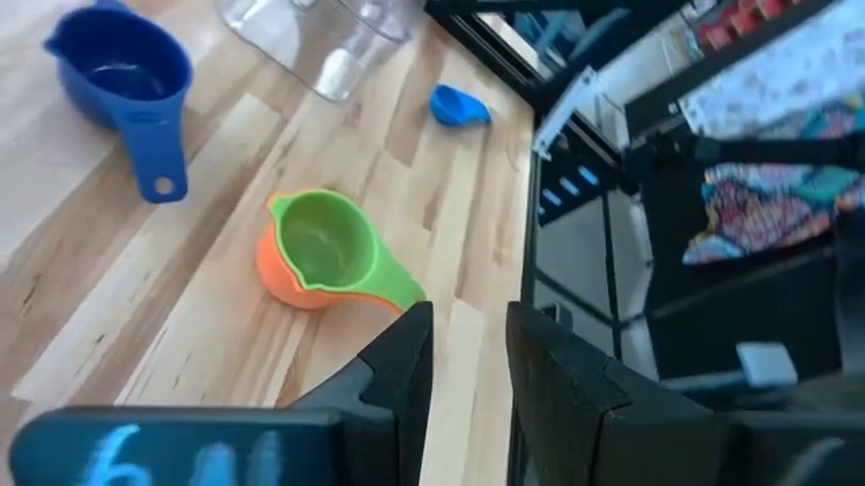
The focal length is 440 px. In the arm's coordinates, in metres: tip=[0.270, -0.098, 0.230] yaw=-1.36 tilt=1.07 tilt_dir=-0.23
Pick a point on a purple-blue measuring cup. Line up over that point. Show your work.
Purple-blue measuring cup: pixel (122, 58)
Where the gripper would land: (213, 444)
Offset right in the picture ≈ -0.137 m
Offset up in the picture ≈ 0.249 m
Picture right, in the arm's axes = (cos(yaw), sin(yaw)) = (cos(-1.36), sin(-1.36)) = (0.209, -0.978)
Picture up, in the arm's axes = (-sin(yaw), cos(yaw)) = (0.978, 0.209)
Move = offset right × picture right + offset up × picture up = -0.137 × (0.209, -0.978) + 0.249 × (0.978, 0.209) = (0.215, 0.186) m
Goal = tip + move = (0.270, -0.098) + (0.215, 0.186) = (0.485, 0.088) m
Distance to move = √(0.215² + 0.186²) = 0.284 m
Lined up before the move (within 0.02 m)? 0.284 ≥ 0.02, so no
